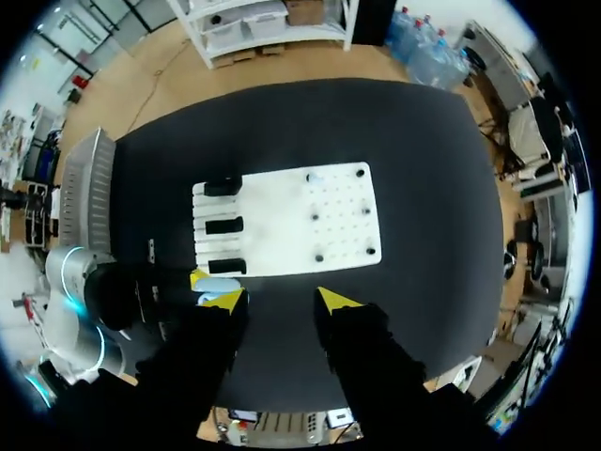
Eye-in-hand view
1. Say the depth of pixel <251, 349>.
28.8 cm
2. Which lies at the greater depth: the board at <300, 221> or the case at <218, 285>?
the board
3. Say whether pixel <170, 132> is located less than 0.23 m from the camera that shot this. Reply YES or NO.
NO
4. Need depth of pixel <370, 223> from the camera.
28.6 cm
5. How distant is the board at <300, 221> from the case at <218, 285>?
16.0 cm
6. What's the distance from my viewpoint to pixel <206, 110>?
33.3 cm
